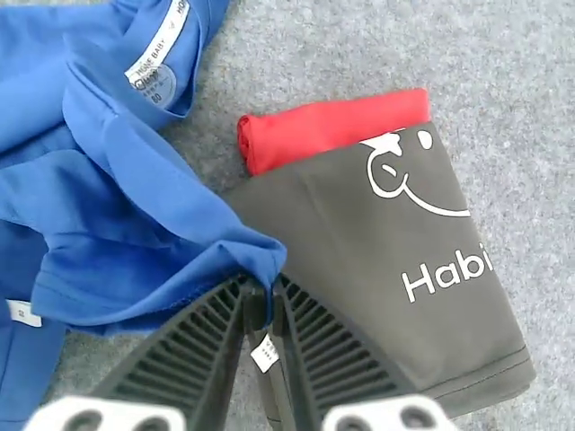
which one is more distant the spot at pixel <29, 338> or the spot at pixel <522, 410>
Answer in a sentence.
Between the spot at pixel <522, 410> and the spot at pixel <29, 338>, the one that lies farther from the camera is the spot at pixel <522, 410>.
which one is more distant the spot at pixel <528, 344> or the folded dark shirt at <385, 295>
Answer in a sentence.
Between the folded dark shirt at <385, 295> and the spot at pixel <528, 344>, the one that lies farther from the camera is the spot at pixel <528, 344>.
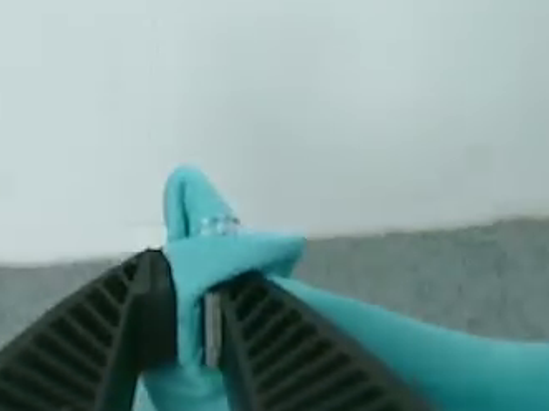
which one is more distant the spot at pixel <9, 211> or the spot at pixel <524, 217>
Answer in a sentence.
Between the spot at pixel <524, 217> and the spot at pixel <9, 211>, the one that lies farther from the camera is the spot at pixel <524, 217>.
